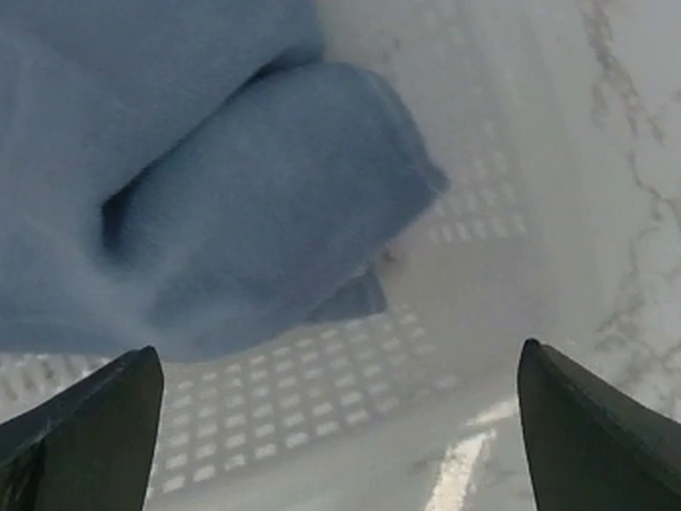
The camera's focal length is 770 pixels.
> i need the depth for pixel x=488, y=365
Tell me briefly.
The estimated depth of pixel x=488, y=365 from the camera is 33.9 cm.
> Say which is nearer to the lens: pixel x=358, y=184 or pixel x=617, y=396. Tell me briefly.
Between pixel x=358, y=184 and pixel x=617, y=396, the one closer to the camera is pixel x=617, y=396.
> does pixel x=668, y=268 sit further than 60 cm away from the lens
No
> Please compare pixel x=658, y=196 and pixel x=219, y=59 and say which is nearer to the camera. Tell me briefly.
Between pixel x=658, y=196 and pixel x=219, y=59, the one more in the foreground is pixel x=219, y=59.
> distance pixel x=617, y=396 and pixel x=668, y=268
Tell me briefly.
The straight-line distance between pixel x=617, y=396 and pixel x=668, y=268 is 25.0 cm.
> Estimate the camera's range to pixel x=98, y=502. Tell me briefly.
Measured from the camera, pixel x=98, y=502 is 11.2 cm away.
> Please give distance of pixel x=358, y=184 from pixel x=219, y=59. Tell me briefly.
Pixel x=358, y=184 and pixel x=219, y=59 sit about 6.8 cm from each other.
